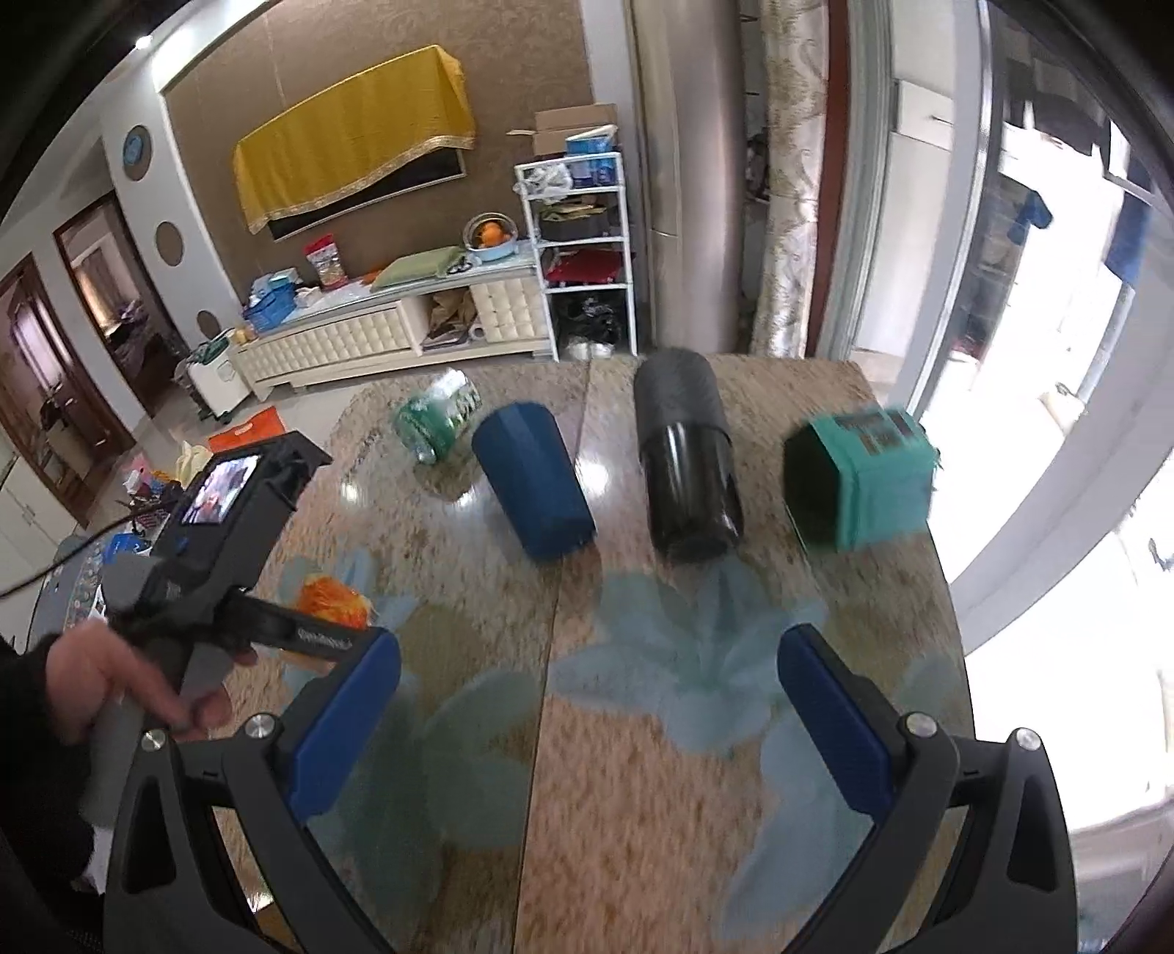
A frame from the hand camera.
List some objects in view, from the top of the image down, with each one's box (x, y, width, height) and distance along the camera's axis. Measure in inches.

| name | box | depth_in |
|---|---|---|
| cardboard box | [508, 103, 110, 53] | 42.8 |
| blue plastic basket | [566, 132, 51, 56] | 43.7 |
| fruit basket | [462, 213, 56, 50] | 56.5 |
| blue plastic basket | [243, 283, 53, 49] | 63.1 |
| black cylindrical bottle | [634, 349, 109, 213] | 11.2 |
| green transparent bottle | [393, 369, 88, 96] | 15.3 |
| dark blue cup | [472, 402, 124, 160] | 13.0 |
| green plastic container | [783, 408, 155, 143] | 9.7 |
| orange crumpled wrapper | [283, 575, 91, 99] | 9.0 |

